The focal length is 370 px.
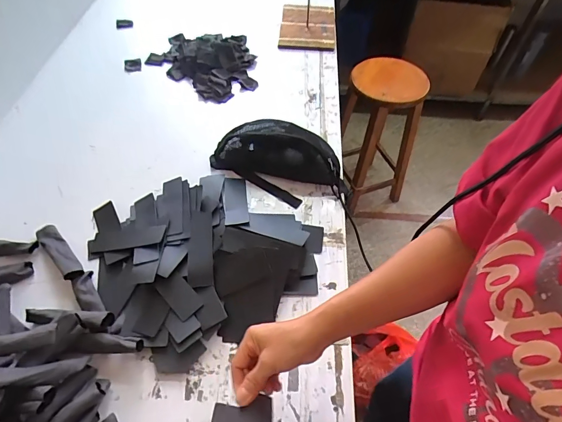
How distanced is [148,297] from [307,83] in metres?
0.733

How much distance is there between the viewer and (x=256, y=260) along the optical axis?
0.661m

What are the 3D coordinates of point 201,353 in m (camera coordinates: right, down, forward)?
(-0.130, 0.233, 0.601)

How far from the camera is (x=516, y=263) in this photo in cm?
27.7

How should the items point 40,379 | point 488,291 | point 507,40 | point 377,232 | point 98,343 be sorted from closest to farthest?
point 488,291 → point 40,379 → point 98,343 → point 377,232 → point 507,40

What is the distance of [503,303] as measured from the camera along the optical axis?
10.97 inches

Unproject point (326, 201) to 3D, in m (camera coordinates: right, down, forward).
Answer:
(0.100, -0.020, 0.810)

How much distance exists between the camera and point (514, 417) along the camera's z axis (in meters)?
0.264

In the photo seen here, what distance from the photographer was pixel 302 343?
43.1 centimetres

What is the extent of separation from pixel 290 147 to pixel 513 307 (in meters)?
0.598

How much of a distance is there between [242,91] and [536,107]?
0.825 m

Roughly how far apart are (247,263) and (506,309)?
443 mm

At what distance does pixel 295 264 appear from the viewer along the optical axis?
2.187ft

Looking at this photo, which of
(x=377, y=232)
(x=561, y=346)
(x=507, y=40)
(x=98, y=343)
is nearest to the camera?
(x=561, y=346)

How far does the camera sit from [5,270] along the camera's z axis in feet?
2.188

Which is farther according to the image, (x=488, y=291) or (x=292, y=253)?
(x=292, y=253)

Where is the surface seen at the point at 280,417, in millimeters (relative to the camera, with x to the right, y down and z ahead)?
(-1, 310, 551)

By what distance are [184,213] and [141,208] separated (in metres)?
0.120

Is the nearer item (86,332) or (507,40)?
(86,332)

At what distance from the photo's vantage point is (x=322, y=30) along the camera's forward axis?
4.002 feet

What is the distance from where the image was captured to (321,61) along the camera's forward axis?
113.7cm

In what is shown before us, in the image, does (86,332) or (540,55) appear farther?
(540,55)

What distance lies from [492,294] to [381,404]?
63.2 centimetres
